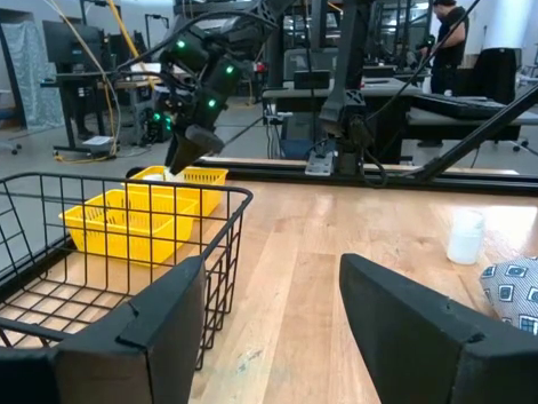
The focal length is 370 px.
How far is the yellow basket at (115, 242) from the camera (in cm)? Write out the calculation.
Actual span: about 17.3 cm
Edge pixels: (59, 217), (190, 233)
Apparent span = sqrt((190 - 59)^2 + (233 - 217)^2) = 132 px
Depth = focal length * actual span / apparent span = 370 * 17.3 / 132 = 48.5 cm
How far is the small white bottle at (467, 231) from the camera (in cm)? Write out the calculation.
Actual span: about 6.7 cm
Edge pixels: (461, 263), (472, 211)
Apparent span = sqrt((472 - 461)^2 + (263 - 211)^2) = 53 px
Depth = focal length * actual span / apparent span = 370 * 6.7 / 53 = 46.8 cm
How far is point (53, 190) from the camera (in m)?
3.22
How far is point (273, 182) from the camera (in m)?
0.78
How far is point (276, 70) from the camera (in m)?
1.21
